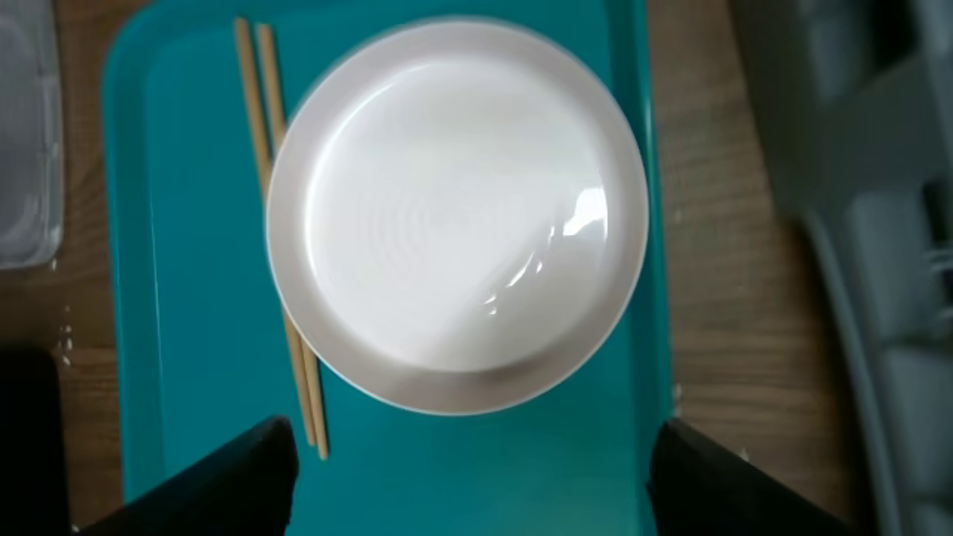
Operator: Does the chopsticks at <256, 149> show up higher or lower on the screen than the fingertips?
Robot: higher
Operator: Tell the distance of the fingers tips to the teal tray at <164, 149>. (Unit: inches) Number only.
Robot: 11.4
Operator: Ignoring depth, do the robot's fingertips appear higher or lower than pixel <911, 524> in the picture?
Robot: higher
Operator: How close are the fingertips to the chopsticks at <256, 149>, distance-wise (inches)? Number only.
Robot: 9.5
